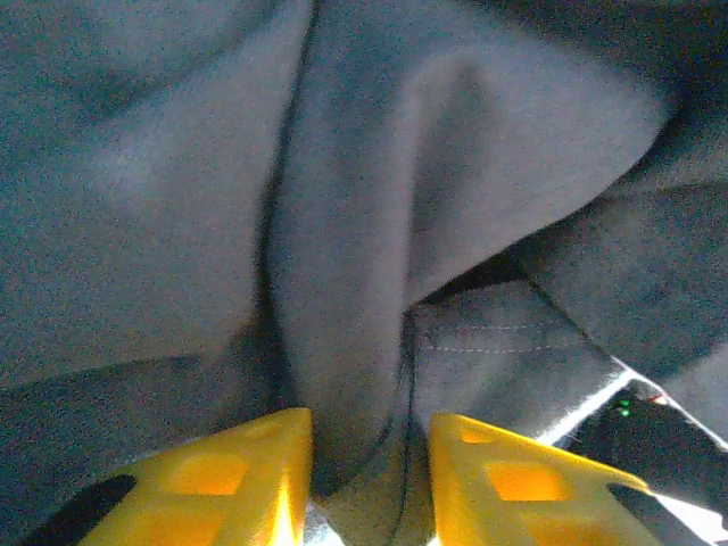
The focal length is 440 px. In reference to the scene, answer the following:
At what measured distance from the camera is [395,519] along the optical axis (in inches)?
3.51

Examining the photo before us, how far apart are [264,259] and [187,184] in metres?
0.021

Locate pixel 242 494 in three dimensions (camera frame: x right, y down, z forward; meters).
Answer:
(-0.017, 0.030, 0.060)

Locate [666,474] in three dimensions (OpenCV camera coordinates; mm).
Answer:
(192, 129, 278)

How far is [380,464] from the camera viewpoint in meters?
0.089

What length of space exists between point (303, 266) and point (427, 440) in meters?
0.044

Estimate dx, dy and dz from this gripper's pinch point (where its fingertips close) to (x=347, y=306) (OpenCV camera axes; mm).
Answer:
(-5, -27, -5)

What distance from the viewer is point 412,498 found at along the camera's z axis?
0.088 meters

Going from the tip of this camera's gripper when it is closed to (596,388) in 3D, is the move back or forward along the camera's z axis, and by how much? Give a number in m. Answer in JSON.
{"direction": "forward", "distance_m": 0.024}

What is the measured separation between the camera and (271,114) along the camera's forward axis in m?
0.086

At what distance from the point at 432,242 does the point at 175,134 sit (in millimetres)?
55

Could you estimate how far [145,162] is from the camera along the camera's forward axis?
7.5 centimetres

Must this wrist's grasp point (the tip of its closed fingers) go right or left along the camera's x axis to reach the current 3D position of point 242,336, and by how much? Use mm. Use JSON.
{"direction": "left", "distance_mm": 27}

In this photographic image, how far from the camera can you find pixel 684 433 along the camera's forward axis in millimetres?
282

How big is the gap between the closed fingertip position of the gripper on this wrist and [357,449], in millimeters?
4

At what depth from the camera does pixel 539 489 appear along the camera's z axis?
70 millimetres

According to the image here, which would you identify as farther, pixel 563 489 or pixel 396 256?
pixel 396 256

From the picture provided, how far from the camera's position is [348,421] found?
0.293 feet

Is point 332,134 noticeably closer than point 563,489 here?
No

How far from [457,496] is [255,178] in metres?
0.066

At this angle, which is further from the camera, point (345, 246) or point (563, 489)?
point (345, 246)

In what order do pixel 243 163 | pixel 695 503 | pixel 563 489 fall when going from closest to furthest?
pixel 563 489, pixel 243 163, pixel 695 503

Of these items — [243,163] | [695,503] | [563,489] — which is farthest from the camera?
[695,503]

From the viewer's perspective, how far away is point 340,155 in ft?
0.280

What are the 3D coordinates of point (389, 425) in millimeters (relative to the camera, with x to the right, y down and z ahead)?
(5, 31, 90)

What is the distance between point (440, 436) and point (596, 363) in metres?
0.063
